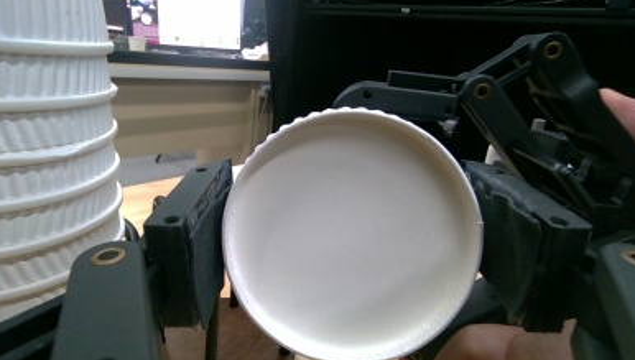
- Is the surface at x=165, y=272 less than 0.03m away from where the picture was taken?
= no
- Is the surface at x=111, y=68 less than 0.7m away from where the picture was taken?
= no
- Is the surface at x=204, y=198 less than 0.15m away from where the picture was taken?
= yes
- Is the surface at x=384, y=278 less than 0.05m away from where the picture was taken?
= no
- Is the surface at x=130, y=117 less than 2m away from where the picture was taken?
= yes
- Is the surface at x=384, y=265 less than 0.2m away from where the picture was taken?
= yes
